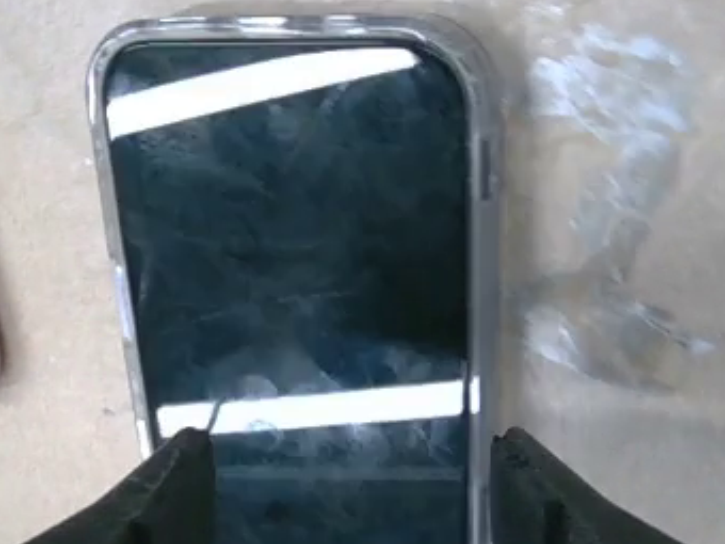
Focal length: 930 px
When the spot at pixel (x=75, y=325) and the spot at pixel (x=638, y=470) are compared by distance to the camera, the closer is the spot at pixel (x=638, y=470).
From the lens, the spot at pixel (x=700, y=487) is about 157 mm away.
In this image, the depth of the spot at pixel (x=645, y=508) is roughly 163 mm.
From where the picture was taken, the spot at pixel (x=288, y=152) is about 161 mm away.
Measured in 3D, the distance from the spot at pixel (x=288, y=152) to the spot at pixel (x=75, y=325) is 80 mm.
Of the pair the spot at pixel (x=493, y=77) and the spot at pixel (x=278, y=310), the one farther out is the spot at pixel (x=278, y=310).
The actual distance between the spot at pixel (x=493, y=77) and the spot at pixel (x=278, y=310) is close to 58 mm.
